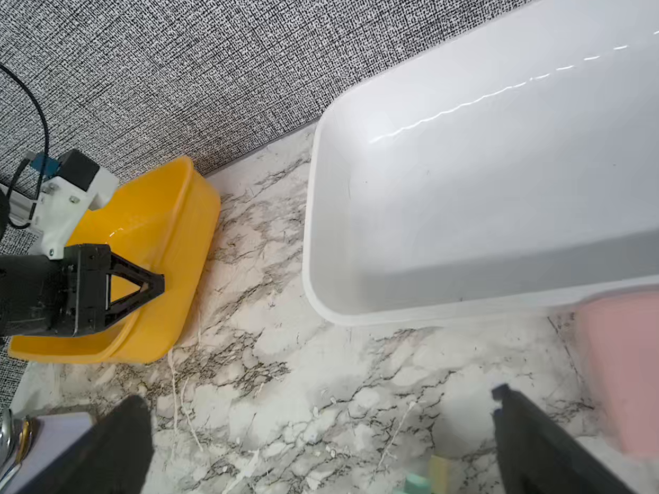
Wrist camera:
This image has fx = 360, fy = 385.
Query: Which is the more faraway one, the point at x=33, y=405 or the point at x=482, y=333?
Result: point at x=33, y=405
Query: Depth comparison between the point at x=15, y=458 and the point at x=470, y=364: which is farther?
Result: point at x=15, y=458
Query: Given the point at x=416, y=397 and the point at x=532, y=430, return the one farther from the camera.
Result: point at x=416, y=397
Query: Estimate how far from the lens the point at x=122, y=490 is. Give it in millimetres.
Result: 88
